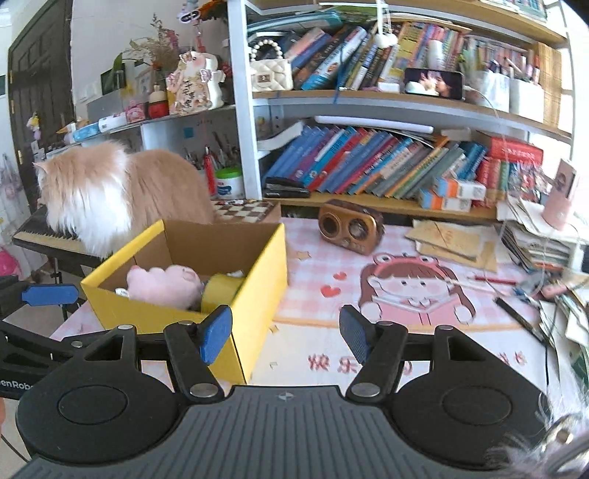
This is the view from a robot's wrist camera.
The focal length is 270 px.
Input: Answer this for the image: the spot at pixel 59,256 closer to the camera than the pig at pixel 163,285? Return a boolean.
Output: false
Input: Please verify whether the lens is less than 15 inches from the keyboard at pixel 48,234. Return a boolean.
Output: false
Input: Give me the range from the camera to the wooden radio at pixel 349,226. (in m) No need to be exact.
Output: 0.54 metres
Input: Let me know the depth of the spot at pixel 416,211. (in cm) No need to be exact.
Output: 65 centimetres
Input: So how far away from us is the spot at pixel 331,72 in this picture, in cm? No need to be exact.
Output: 59 centimetres
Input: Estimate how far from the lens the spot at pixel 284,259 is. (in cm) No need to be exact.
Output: 44 centimetres
